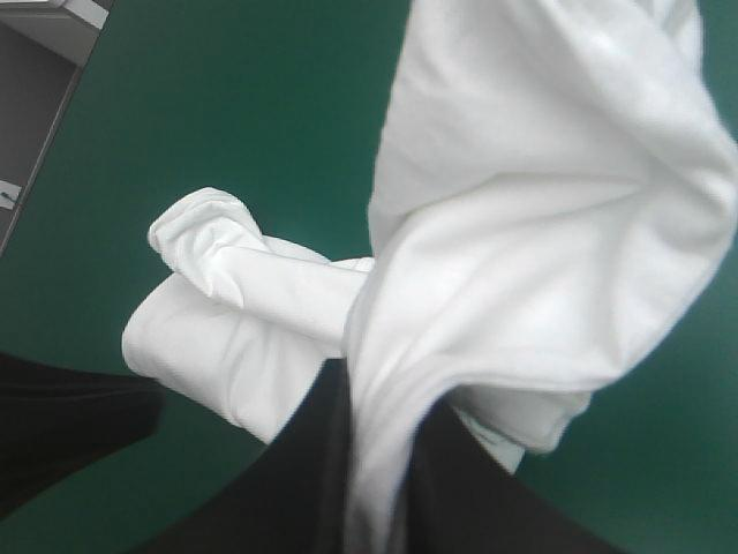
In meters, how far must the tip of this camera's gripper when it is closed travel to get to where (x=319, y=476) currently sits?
0.047

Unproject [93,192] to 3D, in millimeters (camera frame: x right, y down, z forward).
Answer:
(-255, -54, 536)

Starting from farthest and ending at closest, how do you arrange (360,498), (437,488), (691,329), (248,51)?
(248,51)
(691,329)
(360,498)
(437,488)

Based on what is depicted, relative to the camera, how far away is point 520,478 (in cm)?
29.3

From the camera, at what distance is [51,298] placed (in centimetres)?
51.9

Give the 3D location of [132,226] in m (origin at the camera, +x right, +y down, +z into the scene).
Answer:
(-0.202, -0.020, 0.490)

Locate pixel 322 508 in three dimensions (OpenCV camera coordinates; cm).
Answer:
(-0.5, 3.1, 6.9)

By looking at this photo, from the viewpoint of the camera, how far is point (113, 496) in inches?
16.38

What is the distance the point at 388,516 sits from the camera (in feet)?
0.323

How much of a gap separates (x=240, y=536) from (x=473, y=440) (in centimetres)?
4.0

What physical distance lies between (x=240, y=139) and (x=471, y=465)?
0.414 m

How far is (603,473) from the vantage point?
27.4cm

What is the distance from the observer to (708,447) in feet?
0.839

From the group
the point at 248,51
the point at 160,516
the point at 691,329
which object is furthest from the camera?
the point at 248,51

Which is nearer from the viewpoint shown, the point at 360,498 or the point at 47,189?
the point at 360,498

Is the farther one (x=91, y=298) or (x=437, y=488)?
(x=91, y=298)

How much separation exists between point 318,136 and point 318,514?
14.53 inches

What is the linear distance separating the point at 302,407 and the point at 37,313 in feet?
1.700

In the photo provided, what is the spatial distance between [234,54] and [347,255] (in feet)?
0.771

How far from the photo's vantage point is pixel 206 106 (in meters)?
0.492

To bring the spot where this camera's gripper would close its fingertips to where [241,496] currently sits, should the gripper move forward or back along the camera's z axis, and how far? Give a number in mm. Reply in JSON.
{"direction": "back", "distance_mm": 51}

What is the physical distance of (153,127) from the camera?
521 mm

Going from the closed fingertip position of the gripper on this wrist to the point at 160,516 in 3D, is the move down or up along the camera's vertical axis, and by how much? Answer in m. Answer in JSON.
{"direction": "down", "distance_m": 0.147}

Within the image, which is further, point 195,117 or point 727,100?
point 195,117

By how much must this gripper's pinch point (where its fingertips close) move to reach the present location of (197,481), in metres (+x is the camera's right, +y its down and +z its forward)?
(-0.114, 0.121, 0.257)

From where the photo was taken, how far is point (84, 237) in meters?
0.520

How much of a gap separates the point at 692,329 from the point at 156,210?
39.8cm
